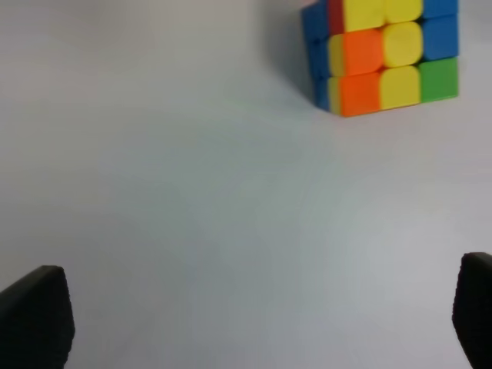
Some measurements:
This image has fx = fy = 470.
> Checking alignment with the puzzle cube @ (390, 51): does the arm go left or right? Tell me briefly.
Confirmed: right.
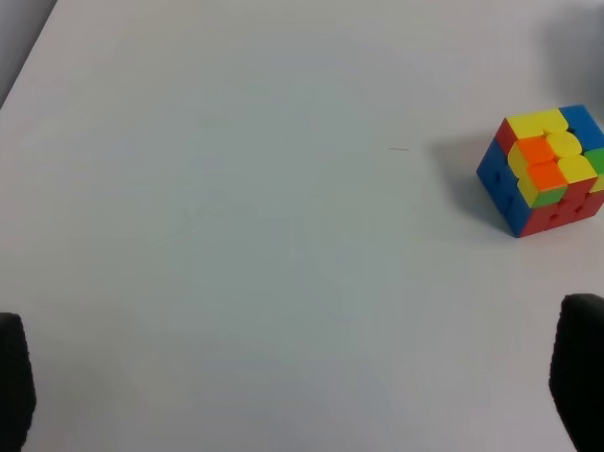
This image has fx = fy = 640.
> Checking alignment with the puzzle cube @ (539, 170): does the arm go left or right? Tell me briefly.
Confirmed: right.
